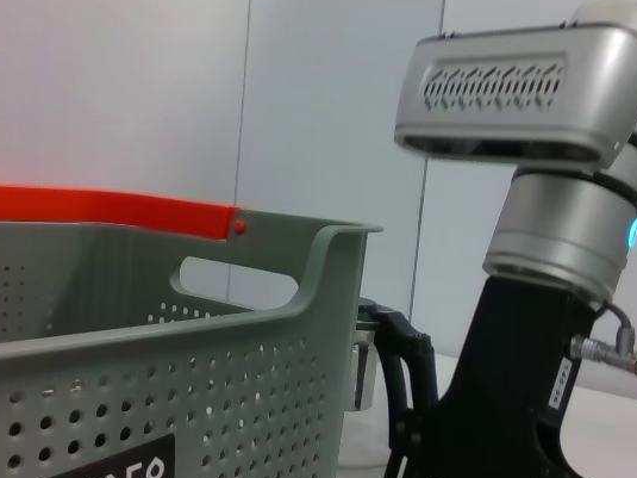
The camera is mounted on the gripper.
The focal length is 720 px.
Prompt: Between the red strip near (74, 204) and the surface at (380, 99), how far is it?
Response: Around 443 millimeters

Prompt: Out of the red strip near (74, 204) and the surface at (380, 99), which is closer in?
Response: The red strip near (74, 204)

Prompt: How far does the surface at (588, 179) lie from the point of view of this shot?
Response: Around 324 millimeters

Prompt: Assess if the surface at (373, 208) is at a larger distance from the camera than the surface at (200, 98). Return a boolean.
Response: True

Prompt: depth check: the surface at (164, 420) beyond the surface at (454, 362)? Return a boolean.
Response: False

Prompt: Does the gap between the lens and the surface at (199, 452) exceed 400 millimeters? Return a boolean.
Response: False

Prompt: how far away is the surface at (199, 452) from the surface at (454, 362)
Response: Around 692 millimeters

